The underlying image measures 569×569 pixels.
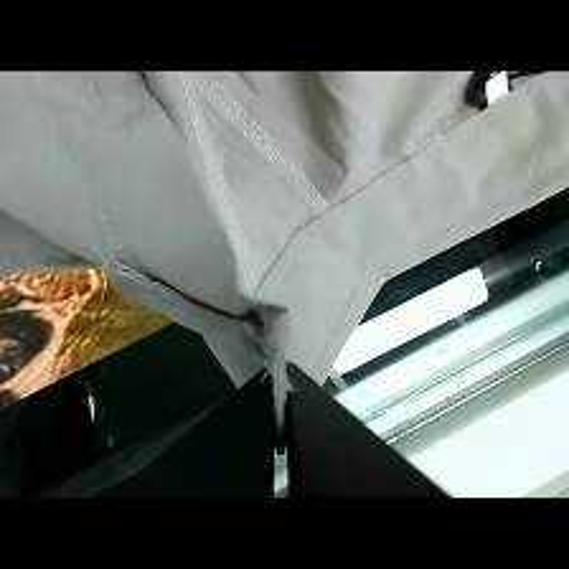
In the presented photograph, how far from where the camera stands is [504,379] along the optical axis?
305mm

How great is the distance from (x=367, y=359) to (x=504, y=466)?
86 mm

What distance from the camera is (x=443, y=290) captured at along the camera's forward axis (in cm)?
29.4

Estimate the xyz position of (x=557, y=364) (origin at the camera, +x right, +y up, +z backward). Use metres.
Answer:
(0.147, -0.035, -0.307)

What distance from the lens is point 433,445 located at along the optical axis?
29.2 centimetres

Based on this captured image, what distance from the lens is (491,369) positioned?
30.6 centimetres

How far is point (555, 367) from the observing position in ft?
1.01

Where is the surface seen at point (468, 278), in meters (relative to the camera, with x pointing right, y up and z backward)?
(0.099, 0.008, -0.296)

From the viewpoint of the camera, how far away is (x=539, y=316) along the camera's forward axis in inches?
12.14

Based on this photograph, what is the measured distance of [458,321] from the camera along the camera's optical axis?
0.30 metres

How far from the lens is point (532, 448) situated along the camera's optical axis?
30.1cm

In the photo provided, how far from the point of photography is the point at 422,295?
293mm

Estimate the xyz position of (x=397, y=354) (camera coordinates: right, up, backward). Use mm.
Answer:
(65, -29, -299)

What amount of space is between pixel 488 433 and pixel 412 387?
4.1 cm

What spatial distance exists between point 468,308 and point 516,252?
3.6cm

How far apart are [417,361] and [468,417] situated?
36mm

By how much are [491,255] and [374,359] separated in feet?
0.25

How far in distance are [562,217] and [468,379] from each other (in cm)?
9.2
